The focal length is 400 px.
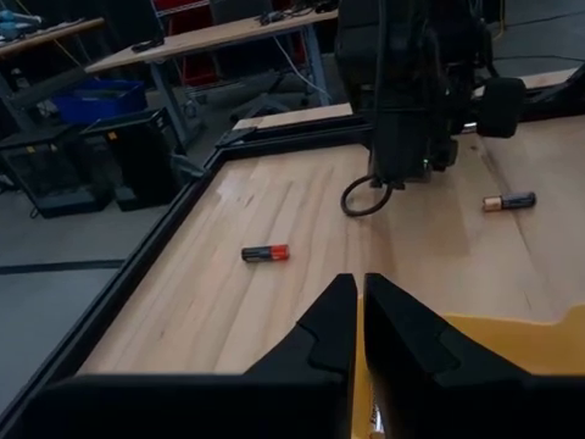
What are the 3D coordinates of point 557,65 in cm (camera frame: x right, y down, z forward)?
(185.5, -108.0, 262.2)

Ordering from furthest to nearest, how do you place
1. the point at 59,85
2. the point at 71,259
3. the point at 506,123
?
the point at 59,85 → the point at 71,259 → the point at 506,123

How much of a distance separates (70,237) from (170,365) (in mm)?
2487

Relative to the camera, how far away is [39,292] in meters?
2.052

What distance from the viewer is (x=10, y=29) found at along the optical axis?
3.502m

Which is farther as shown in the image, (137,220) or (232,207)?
(137,220)

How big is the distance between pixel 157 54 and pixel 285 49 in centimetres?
90.0

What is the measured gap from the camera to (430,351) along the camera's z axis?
6.2 centimetres

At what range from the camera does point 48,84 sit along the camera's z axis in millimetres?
3218

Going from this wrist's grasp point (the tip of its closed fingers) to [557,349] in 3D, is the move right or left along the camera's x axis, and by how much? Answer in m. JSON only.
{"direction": "right", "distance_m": 0.148}

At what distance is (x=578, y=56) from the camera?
2649mm

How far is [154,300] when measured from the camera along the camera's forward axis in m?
0.410

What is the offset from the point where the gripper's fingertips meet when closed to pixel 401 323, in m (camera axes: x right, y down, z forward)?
(0.003, 0.000, -0.035)

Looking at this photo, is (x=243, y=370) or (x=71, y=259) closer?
(x=243, y=370)

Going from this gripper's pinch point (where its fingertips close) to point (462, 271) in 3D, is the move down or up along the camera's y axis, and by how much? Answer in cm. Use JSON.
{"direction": "down", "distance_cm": 2.5}

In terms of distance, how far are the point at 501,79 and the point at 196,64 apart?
3411 mm

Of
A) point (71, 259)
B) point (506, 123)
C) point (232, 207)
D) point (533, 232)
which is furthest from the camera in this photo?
point (71, 259)

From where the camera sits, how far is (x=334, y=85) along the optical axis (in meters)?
3.286

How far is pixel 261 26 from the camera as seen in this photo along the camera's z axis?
102.08 inches

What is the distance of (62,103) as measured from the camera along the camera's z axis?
3.160 m

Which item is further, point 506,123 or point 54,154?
point 54,154

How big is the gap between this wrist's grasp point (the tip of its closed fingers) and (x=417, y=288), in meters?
0.243

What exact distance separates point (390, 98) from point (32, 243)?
2786 millimetres

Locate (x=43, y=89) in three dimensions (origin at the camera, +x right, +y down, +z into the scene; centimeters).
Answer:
(-191.9, -100.3, 317.1)

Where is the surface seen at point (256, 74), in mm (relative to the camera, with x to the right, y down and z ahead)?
(-285, -1167, 3224)

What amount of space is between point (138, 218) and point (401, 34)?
94.30 inches

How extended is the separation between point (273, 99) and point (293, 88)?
197mm
